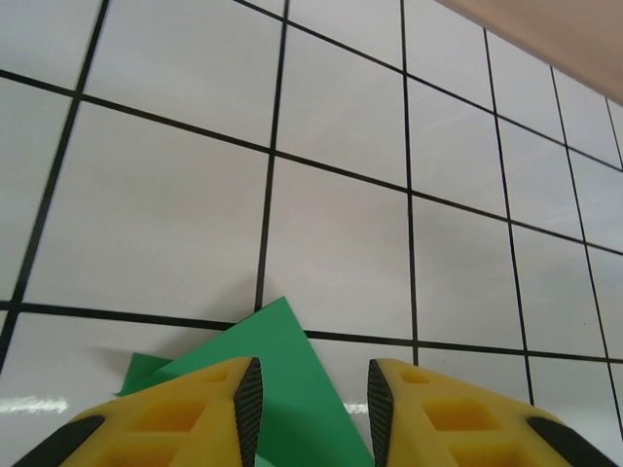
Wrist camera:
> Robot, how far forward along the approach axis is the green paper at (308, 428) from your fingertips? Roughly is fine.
approx. 6 cm
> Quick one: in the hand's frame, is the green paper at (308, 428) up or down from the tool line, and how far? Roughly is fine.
down: 10 cm
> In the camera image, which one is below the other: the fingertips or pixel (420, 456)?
pixel (420, 456)
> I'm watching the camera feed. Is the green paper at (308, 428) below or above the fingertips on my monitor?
below
